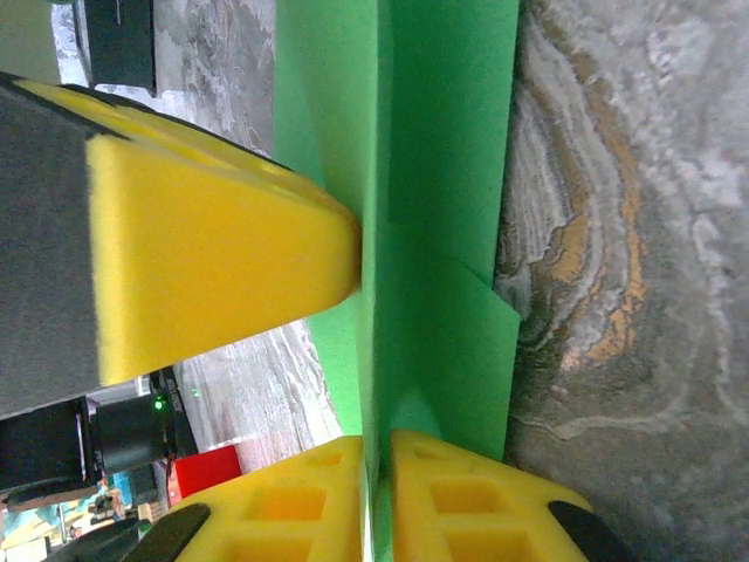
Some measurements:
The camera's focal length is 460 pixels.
Q1. How far from the tips of my gripper is the thin bright green paper sheet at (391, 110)? A rough figure will do.
A1. 7 centimetres

